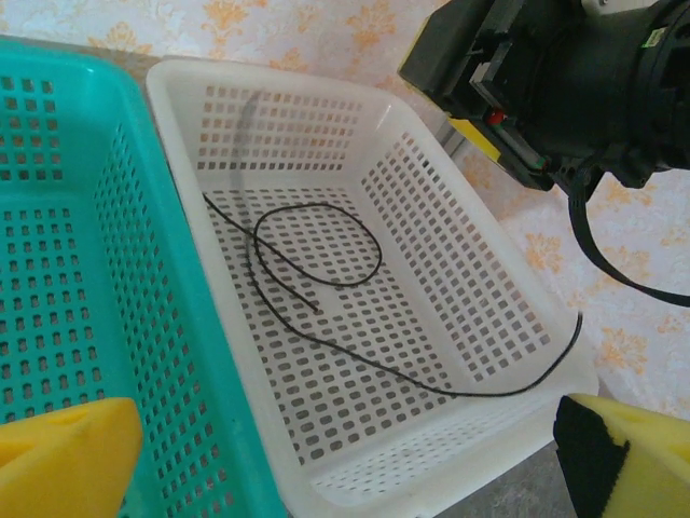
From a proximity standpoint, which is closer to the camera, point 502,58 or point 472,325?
point 502,58

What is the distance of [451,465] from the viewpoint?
224mm

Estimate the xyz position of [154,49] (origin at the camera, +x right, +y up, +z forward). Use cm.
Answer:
(-14.2, 16.1, 32.2)

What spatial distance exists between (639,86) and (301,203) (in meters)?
0.328

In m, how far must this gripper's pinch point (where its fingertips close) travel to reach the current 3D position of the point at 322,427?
0.231

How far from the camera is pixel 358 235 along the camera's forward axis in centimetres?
44.5

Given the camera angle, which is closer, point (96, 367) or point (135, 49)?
point (96, 367)

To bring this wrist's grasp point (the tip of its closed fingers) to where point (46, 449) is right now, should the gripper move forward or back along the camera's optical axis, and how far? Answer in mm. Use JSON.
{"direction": "back", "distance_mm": 25}

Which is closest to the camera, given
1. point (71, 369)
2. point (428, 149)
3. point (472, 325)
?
point (71, 369)

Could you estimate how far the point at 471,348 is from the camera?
384mm

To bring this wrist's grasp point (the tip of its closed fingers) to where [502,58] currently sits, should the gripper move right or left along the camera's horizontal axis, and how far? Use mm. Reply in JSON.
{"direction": "right", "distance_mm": 64}

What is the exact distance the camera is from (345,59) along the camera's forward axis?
1.366ft

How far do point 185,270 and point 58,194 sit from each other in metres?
0.183

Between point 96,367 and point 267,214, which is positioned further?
point 267,214

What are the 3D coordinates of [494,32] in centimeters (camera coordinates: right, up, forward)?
(6.3, 9.2, 17.1)

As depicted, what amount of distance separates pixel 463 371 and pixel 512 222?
25.8cm

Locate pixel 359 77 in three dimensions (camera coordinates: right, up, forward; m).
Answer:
(0.021, 0.192, 0.443)

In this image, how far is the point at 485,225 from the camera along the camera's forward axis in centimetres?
38.1

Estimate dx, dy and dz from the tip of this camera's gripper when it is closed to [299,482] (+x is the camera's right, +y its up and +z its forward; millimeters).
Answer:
(-19, -63, 91)

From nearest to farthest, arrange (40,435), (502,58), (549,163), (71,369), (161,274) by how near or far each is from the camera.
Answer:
(40,435) < (502,58) < (549,163) < (161,274) < (71,369)

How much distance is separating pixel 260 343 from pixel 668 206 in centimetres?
42.1

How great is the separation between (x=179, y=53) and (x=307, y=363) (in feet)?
0.870

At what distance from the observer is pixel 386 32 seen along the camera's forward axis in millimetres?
414

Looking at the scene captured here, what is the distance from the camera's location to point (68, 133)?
30.6 centimetres

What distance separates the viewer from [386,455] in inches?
11.23

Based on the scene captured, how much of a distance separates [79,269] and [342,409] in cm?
21.9

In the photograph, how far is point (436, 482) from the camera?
211 millimetres
